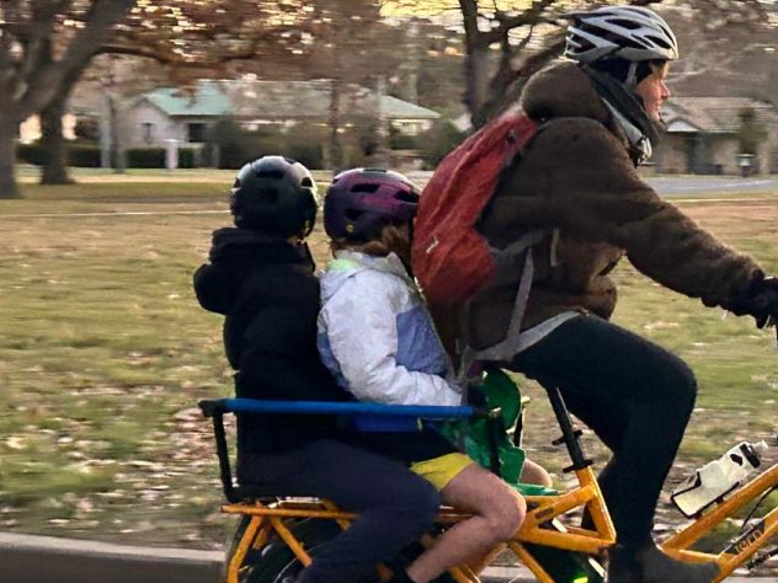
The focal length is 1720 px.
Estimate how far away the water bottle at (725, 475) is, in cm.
456.6
